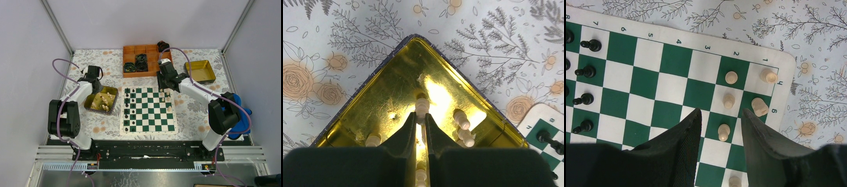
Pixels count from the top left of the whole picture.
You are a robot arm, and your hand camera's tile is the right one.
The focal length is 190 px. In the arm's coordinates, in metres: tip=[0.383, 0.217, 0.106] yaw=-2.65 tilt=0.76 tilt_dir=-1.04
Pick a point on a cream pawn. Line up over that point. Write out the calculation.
Cream pawn: at (723, 132)
Going straight down, the gripper lands at: (725, 94)
Gap right in the image ≈ -0.003 m
Gap up in the image ≈ -0.045 m
Image right, in the arm's axes = (cos(yaw), sin(yaw)) = (cos(-2.65), sin(-2.65)) = (-0.882, -0.472)
Image up, in the arm's axes = (-sin(yaw), cos(yaw)) = (0.472, -0.882)
Move = gap right · image right + gap up · image up = -0.003 · (-0.882, -0.472) + (-0.045) · (0.472, -0.882) = (-0.019, 0.041) m
Goal = tip + move = (0.383, 0.217) + (-0.019, 0.041) = (0.364, 0.258) m
Length of the move = √((-0.019)² + 0.041²) = 0.045 m
Lined up before moving (within 0.02 m)? 0.045 ≥ 0.02, so no
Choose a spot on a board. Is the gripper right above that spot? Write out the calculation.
Board: at (646, 82)
Going straight down, the gripper lands at: (725, 94)
Gap right in the image ≈ -0.103 m
Gap up in the image ≈ 0.018 m
Image right, in the arm's axes = (cos(yaw), sin(yaw)) = (cos(-2.65), sin(-2.65)) = (-0.882, -0.472)
Image up, in the arm's axes = (-sin(yaw), cos(yaw)) = (0.472, -0.882)
Move = gap right · image right + gap up · image up = -0.103 · (-0.882, -0.472) + 0.018 · (0.472, -0.882) = (0.099, 0.033) m
Goal = tip + move = (0.383, 0.217) + (0.099, 0.033) = (0.482, 0.250) m
Length of the move = √(0.099² + 0.033²) = 0.104 m
Lined up (within 0.02 m)? 0.104 ≥ 0.02, so no
